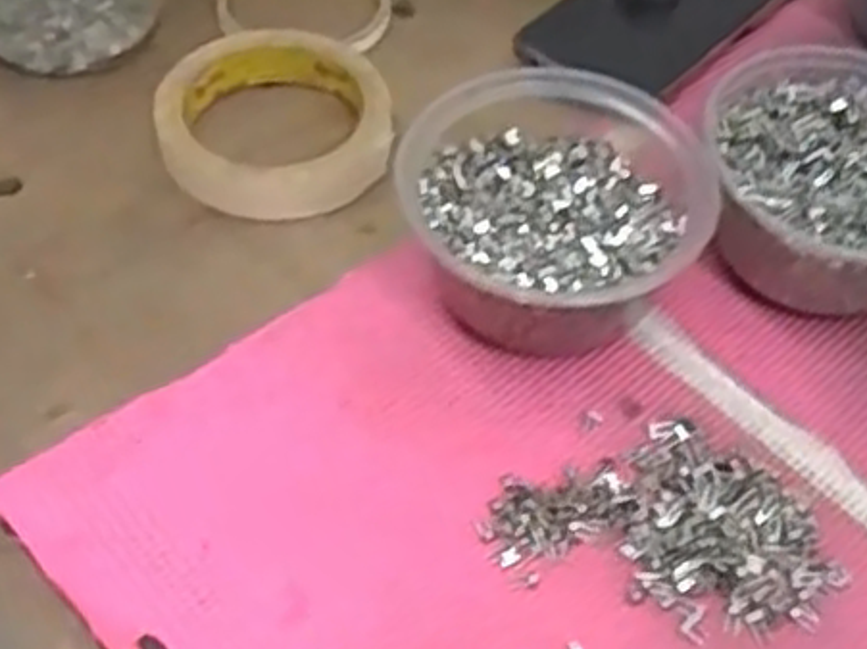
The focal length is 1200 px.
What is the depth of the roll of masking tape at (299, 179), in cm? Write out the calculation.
Opposite edges: (153, 125), (393, 125)
Physical size ≈ 10.5 cm
Size in pixels = 393 - 153 = 240 px
Distance from the camera = focal length * physical size / size in pixels = 1200 * 10.5 / 240 = 52.5 cm
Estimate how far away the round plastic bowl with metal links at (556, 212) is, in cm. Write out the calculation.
Opposite edges: (398, 204), (720, 204)
Physical size ≈ 12.5 cm
Size in pixels = 720 - 398 = 322 px
Distance from the camera = focal length * physical size / size in pixels = 1200 * 12.5 / 322 = 46.6 cm
